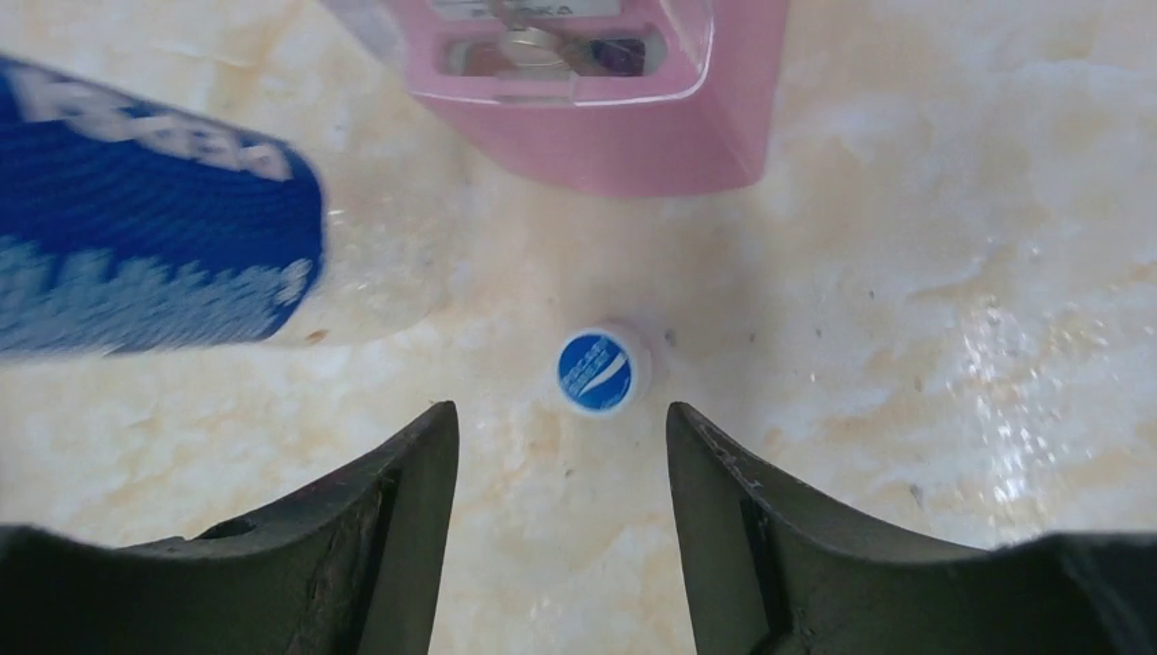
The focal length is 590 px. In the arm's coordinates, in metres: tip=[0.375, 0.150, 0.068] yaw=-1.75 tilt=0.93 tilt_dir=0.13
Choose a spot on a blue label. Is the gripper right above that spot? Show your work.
Blue label: at (150, 259)
Spot straight below the gripper: (611, 397)
Error right in the picture ≈ -0.068 m
Error up in the picture ≈ 0.034 m
Picture right, in the arm's axes = (cos(yaw), sin(yaw)) = (cos(-1.75), sin(-1.75)) = (-0.178, -0.984)
Picture up, in the arm's axes = (-sin(yaw), cos(yaw)) = (0.984, -0.178)
Move = error right · picture right + error up · picture up = -0.068 · (-0.178, -0.984) + 0.034 · (0.984, -0.178) = (0.046, 0.061) m
Goal = tip + move = (0.375, 0.150) + (0.046, 0.061) = (0.421, 0.211) m
Length of the move = √(0.046² + 0.061²) = 0.076 m
Lined up (within 0.02 m)? 0.076 ≥ 0.02, so no
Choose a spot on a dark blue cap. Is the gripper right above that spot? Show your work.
Dark blue cap: at (598, 371)
Spot straight below the gripper: (611, 397)
Error right in the picture ≈ -0.005 m
Error up in the picture ≈ 0.008 m
Picture right, in the arm's axes = (cos(yaw), sin(yaw)) = (cos(-1.75), sin(-1.75)) = (-0.178, -0.984)
Picture up, in the arm's axes = (-sin(yaw), cos(yaw)) = (0.984, -0.178)
Move = error right · picture right + error up · picture up = -0.005 · (-0.178, -0.984) + 0.008 · (0.984, -0.178) = (0.009, 0.003) m
Goal = tip + move = (0.375, 0.150) + (0.009, 0.003) = (0.384, 0.153) m
Length of the move = √(0.009² + 0.003²) = 0.009 m
Lined up (within 0.02 m)? 0.009 < 0.02, so yes
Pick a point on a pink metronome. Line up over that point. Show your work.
Pink metronome: at (601, 96)
Spot straight below the gripper: (611, 397)
Error right in the picture ≈ 0.014 m
Error up in the picture ≈ 0.072 m
Picture right, in the arm's axes = (cos(yaw), sin(yaw)) = (cos(-1.75), sin(-1.75)) = (-0.178, -0.984)
Picture up, in the arm's axes = (-sin(yaw), cos(yaw)) = (0.984, -0.178)
Move = error right · picture right + error up · picture up = 0.014 · (-0.178, -0.984) + 0.072 · (0.984, -0.178) = (0.068, -0.027) m
Goal = tip + move = (0.375, 0.150) + (0.068, -0.027) = (0.443, 0.123) m
Length of the move = √(0.068² + (-0.027)²) = 0.073 m
Lined up before the move (within 0.02 m)? 0.073 ≥ 0.02, so no
